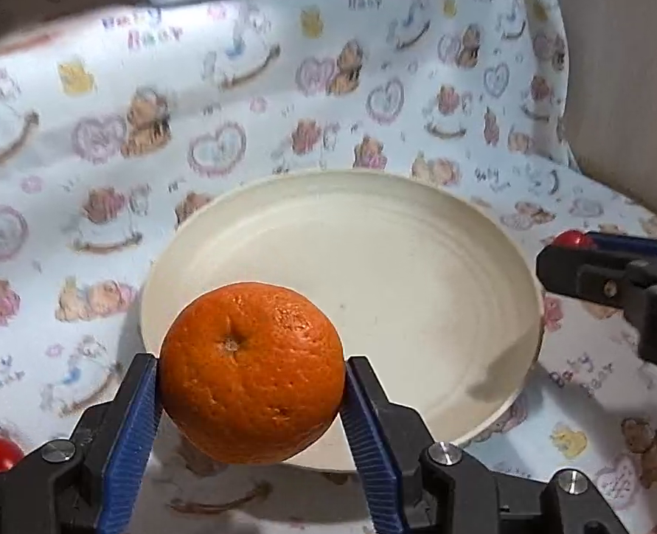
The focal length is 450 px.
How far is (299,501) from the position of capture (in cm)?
16.2

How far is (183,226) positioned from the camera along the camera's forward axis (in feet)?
0.799

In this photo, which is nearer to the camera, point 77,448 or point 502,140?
point 77,448

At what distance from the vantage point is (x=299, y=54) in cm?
24.0

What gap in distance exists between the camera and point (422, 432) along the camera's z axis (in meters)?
0.089

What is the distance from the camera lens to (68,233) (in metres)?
0.215

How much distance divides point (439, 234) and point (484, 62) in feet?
0.600

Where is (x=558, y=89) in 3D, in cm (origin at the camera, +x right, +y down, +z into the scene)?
(21.8, -15.6, 35.6)

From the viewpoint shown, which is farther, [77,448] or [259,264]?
[259,264]

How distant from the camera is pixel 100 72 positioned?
17.8 centimetres

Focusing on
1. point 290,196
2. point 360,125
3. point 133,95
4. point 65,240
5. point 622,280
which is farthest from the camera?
point 360,125

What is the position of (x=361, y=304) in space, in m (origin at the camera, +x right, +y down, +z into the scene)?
(0.017, 0.019, 0.233)

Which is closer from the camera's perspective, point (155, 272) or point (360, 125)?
point (155, 272)

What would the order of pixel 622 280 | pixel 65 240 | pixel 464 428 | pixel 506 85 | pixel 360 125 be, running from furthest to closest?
pixel 506 85 → pixel 360 125 → pixel 65 240 → pixel 464 428 → pixel 622 280

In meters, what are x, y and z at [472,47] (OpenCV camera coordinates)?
(0.126, -0.176, 0.330)

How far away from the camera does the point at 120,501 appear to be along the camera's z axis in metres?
0.069

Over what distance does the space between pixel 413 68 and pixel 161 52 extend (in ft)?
0.631

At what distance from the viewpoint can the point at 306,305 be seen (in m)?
0.116

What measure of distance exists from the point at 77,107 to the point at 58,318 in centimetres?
12.2

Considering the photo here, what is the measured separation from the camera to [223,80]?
0.220 metres

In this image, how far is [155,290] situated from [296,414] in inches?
5.39

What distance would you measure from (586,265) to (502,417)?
84 millimetres

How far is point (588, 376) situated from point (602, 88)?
0.275 meters
